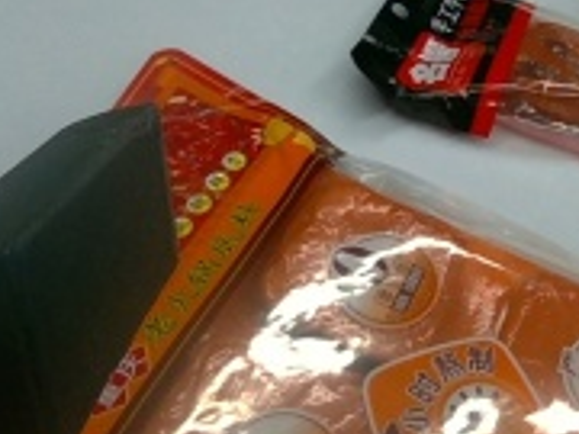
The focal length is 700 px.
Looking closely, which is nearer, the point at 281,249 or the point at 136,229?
the point at 136,229

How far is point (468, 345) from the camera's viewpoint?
21.3 cm

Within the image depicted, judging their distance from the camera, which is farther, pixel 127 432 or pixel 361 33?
pixel 361 33

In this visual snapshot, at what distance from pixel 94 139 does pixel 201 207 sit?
0.539 ft

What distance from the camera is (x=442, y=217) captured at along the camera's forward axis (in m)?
0.251

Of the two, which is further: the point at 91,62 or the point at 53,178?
the point at 91,62

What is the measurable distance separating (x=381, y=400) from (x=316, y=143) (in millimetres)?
109

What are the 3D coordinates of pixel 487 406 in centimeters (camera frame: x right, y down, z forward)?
(5.8, 5.5, 20.0)

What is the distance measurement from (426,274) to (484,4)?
169mm

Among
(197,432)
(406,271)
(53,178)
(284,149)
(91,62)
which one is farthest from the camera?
(91,62)

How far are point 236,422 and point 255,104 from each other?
0.133 m

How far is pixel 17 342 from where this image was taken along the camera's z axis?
70mm

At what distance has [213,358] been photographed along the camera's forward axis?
0.213m

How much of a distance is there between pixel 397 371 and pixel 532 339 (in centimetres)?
4.6

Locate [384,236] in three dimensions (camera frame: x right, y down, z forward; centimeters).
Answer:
(3.3, 0.6, 23.7)

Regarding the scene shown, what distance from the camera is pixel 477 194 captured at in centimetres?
27.3

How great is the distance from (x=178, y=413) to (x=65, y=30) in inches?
7.54

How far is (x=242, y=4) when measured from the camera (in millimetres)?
338

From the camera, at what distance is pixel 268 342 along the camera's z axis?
0.704 feet

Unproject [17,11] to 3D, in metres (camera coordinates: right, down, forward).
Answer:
(-0.118, -0.091, 0.327)

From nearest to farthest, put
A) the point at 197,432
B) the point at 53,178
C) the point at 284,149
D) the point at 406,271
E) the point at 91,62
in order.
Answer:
the point at 53,178 < the point at 197,432 < the point at 406,271 < the point at 284,149 < the point at 91,62

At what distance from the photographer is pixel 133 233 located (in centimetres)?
9.0

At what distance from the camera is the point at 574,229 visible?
0.264m
